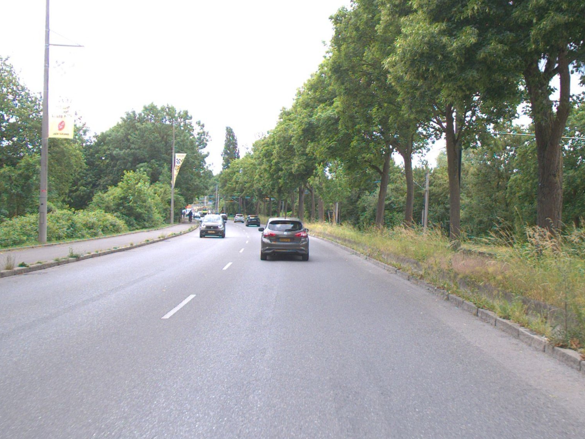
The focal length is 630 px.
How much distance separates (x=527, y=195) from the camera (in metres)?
47.9

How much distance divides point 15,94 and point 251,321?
56764mm

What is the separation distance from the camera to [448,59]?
10.4 metres

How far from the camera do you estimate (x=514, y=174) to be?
55.0 m

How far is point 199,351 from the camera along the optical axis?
7.29 meters

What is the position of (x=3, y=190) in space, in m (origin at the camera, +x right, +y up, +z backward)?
(-27.34, 2.66, -60.88)

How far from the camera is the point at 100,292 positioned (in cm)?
1296

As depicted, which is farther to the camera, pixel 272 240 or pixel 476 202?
pixel 476 202

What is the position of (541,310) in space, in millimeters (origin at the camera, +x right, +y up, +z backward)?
(3523, -1227, -8697)

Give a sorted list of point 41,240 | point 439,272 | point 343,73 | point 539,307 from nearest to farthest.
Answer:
1. point 539,307
2. point 439,272
3. point 343,73
4. point 41,240

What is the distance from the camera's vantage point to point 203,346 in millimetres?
7603

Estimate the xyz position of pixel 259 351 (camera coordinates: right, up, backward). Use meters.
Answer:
(-0.38, -1.46, -7.27)

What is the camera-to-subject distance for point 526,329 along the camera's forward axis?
8.25 metres

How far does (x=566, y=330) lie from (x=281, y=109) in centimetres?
7234

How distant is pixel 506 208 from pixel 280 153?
24288 mm

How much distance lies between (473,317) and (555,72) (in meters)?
6.95

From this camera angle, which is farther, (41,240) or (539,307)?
(41,240)

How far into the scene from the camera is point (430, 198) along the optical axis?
7175 cm

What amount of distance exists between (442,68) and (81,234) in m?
26.4

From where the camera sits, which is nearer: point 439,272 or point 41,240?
point 439,272

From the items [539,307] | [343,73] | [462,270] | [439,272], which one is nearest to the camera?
[539,307]

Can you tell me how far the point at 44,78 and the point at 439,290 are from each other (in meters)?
19.2

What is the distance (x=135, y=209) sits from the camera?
5013 cm
